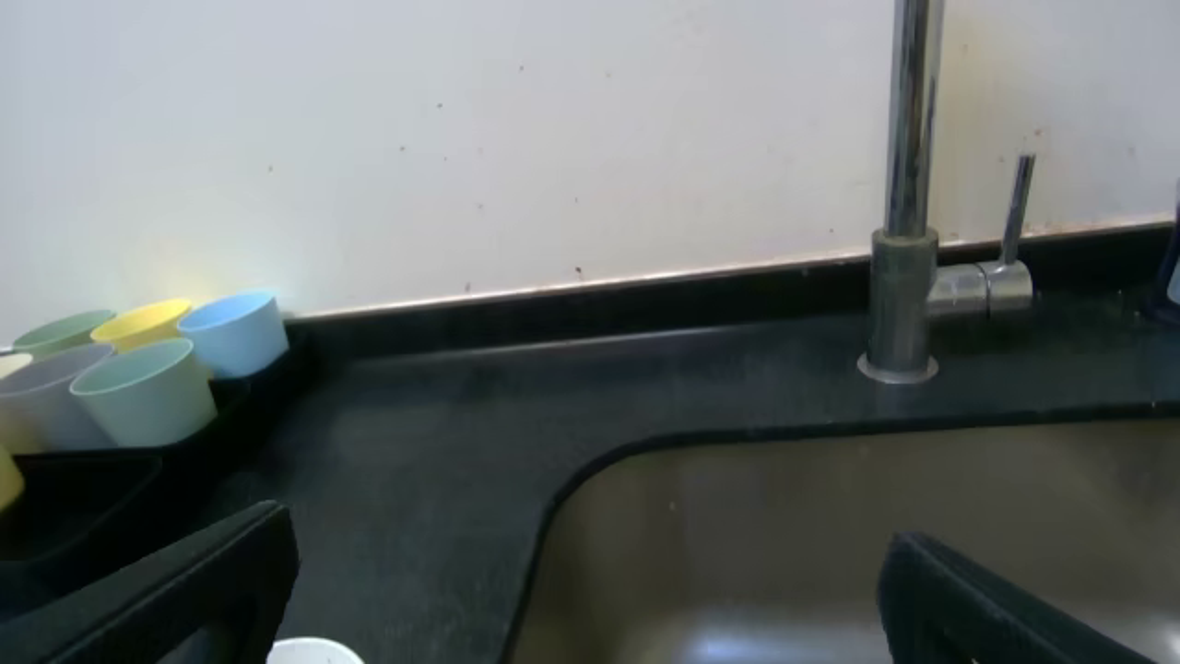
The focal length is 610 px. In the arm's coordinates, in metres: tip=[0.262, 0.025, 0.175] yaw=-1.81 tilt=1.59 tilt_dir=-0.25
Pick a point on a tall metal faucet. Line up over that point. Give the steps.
Tall metal faucet: at (904, 222)
Spot straight below the gripper: below the image
Gap right in the image ≈ 0.175 m
Gap up in the image ≈ 0.278 m
Image right, in the arm's axes = (cos(yaw), sin(yaw)) = (cos(-1.81), sin(-1.81)) = (-0.237, -0.972)
Image up, in the arm's axes = (-sin(yaw), cos(yaw)) = (0.972, -0.237)
Move = gap right · image right + gap up · image up = 0.175 · (-0.237, -0.972) + 0.278 · (0.972, -0.237) = (0.229, -0.236) m
Target = tip + move = (0.262, 0.025) + (0.229, -0.236) = (0.491, -0.211) m
Length of the move = √(0.229² + (-0.236)²) = 0.329 m
Lined up to begin with (within 0.02 m)? 0.329 ≥ 0.02, so no
